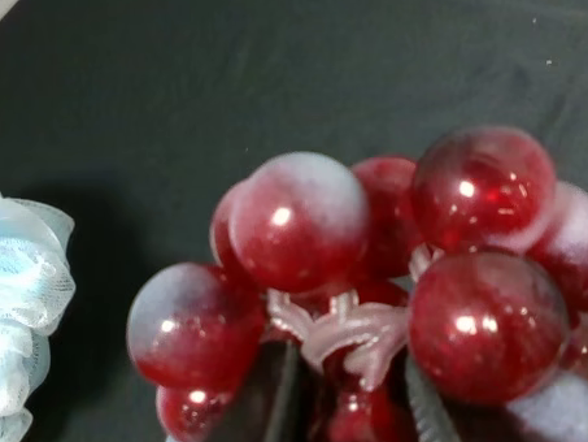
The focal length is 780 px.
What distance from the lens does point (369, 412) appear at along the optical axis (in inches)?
3.90

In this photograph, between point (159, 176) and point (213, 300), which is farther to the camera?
point (159, 176)

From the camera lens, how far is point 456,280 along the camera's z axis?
3.66 inches

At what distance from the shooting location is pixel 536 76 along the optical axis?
0.415 meters

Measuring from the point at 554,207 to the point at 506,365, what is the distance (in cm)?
3.3

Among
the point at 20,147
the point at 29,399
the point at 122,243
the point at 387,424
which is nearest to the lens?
the point at 387,424

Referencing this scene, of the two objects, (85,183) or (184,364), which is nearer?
(184,364)

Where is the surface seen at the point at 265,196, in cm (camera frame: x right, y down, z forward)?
(-0.4, -0.3, 10.6)

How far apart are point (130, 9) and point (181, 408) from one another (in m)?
0.426

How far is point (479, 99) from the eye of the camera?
415 mm

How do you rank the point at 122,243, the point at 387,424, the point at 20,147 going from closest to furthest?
the point at 387,424
the point at 122,243
the point at 20,147

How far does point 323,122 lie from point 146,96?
0.109 metres

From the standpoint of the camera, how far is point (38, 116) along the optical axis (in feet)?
1.542

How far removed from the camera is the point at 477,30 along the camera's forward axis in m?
0.437

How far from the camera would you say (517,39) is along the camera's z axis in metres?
0.429

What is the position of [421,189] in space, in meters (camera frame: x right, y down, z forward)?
(0.018, -0.004, 0.108)

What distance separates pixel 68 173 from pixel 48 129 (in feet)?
0.121

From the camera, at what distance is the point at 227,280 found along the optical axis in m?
0.114

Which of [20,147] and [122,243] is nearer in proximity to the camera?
[122,243]

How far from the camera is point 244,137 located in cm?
43.2

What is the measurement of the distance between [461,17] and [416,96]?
0.060 meters

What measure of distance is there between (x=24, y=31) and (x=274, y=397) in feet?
1.554

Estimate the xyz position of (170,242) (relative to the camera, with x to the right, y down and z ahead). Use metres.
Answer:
(-0.063, 0.011, 0.408)
